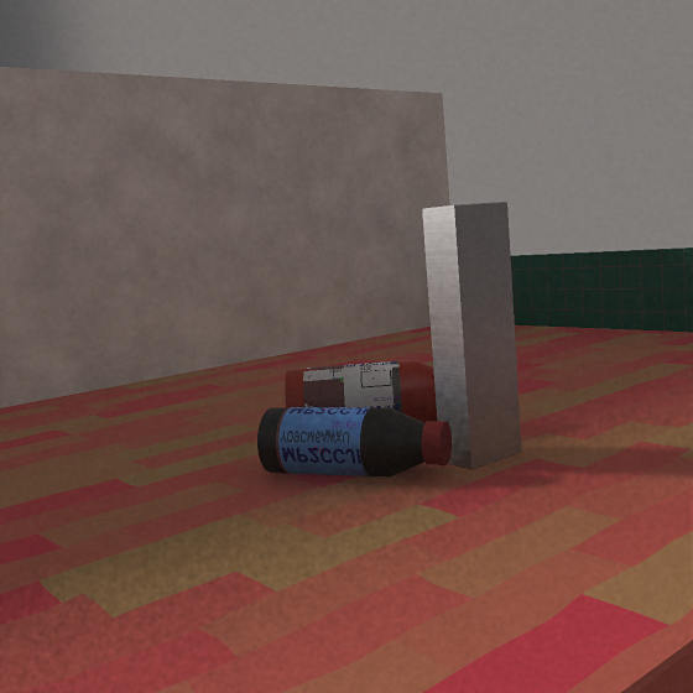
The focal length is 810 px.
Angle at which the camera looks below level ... 8 deg
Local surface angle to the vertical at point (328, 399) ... 18 deg
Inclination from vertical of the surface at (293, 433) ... 27 deg
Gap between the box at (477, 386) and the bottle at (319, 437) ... 0.9 cm
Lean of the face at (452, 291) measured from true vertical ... 0 deg
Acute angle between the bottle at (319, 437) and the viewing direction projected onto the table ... 67 deg
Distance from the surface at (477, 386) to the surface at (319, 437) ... 11.6 cm
